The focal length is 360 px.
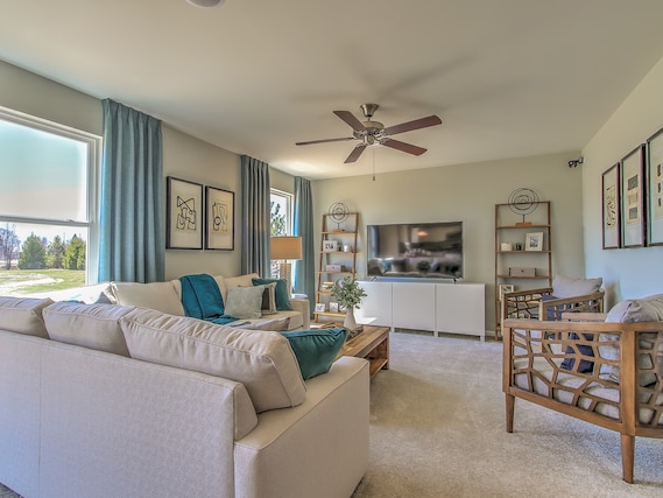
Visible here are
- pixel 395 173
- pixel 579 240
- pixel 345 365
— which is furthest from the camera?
pixel 395 173

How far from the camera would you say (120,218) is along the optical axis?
3.06 metres

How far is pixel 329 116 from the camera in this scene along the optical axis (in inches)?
132

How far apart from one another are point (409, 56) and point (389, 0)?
57 centimetres

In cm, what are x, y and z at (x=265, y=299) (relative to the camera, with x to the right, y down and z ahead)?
(-75, 56, 396)

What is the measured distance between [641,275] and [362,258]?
364 cm

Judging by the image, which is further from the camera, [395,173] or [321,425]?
[395,173]

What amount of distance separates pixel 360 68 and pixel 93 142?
7.72ft

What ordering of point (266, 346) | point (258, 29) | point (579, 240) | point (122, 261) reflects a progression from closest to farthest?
point (266, 346)
point (258, 29)
point (122, 261)
point (579, 240)

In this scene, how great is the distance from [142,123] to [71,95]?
0.59m

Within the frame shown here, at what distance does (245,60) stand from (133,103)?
1.35 meters

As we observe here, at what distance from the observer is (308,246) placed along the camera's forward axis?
5.99 meters

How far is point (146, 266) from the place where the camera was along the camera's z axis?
3308 millimetres

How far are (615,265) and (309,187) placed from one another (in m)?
4.29

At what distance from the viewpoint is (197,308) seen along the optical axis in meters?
3.40

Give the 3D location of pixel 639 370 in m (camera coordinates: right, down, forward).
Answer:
(1.49, 0.59, 1.77)

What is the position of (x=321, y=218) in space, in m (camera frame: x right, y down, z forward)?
(-0.19, -0.53, 6.26)

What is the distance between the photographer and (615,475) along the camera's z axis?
186 cm

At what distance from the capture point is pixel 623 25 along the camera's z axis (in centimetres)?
207

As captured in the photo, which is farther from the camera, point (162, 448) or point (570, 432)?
point (570, 432)

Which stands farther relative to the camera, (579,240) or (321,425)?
(579,240)

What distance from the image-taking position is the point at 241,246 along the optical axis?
4.62m

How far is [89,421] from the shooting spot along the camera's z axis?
4.29 feet
